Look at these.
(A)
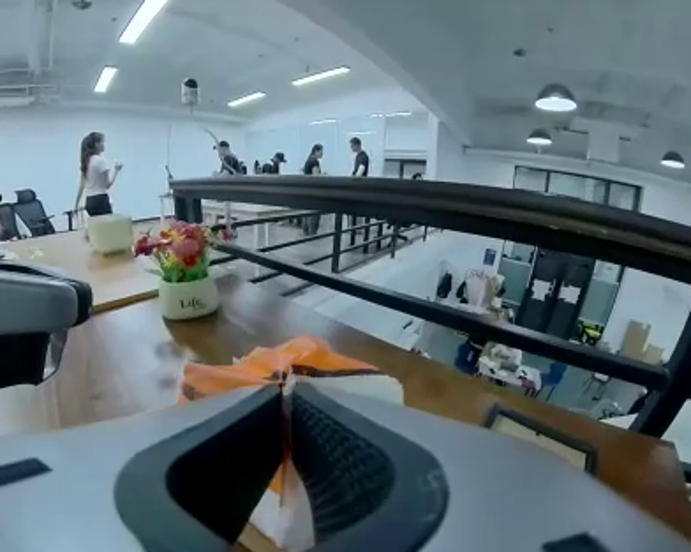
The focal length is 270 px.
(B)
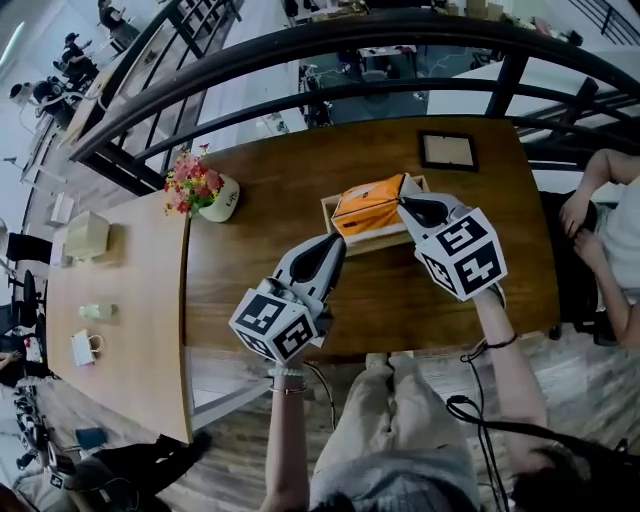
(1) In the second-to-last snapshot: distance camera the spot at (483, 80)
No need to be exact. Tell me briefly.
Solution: The spot at (483, 80) sits 3.7 m from the camera.
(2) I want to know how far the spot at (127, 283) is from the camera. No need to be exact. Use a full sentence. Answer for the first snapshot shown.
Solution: The range from the camera to the spot at (127, 283) is 0.5 m.
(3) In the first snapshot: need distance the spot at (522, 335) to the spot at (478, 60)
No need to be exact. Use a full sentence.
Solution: In the real scene, the spot at (522, 335) and the spot at (478, 60) are separated by 4.6 m, point to point.
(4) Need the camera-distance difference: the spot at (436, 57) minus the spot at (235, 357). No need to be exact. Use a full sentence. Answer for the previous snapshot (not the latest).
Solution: Compared with the spot at (235, 357), the spot at (436, 57) is farther from the lens by 2.4 m.
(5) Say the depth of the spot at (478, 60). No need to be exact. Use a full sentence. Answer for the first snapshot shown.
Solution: The z-distance from the camera to the spot at (478, 60) is 3.2 m.
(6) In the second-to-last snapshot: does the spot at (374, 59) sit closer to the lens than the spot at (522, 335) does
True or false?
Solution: False
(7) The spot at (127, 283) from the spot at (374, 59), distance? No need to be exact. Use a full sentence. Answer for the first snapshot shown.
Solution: The direct distance between the spot at (127, 283) and the spot at (374, 59) works out to 2.8 m.
